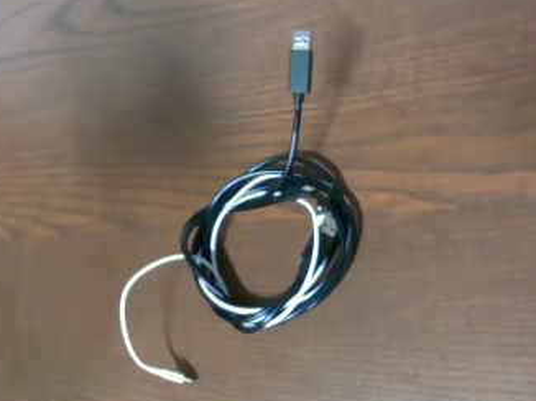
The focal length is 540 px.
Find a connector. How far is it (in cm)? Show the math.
Position in the image: (300, 74)
Edges: (298, 94), (303, 32)
Apparent size = √((303 - 298)² + (94 - 32)²) = 62 px
Physical size ≈ 3.9 cm
Distance from the camera = focal length · physical size / apparent size = 540 · 3.9 / 62 = 34.0 cm
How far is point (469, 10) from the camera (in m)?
0.350
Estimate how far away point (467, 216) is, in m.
0.325
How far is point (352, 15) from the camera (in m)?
0.395
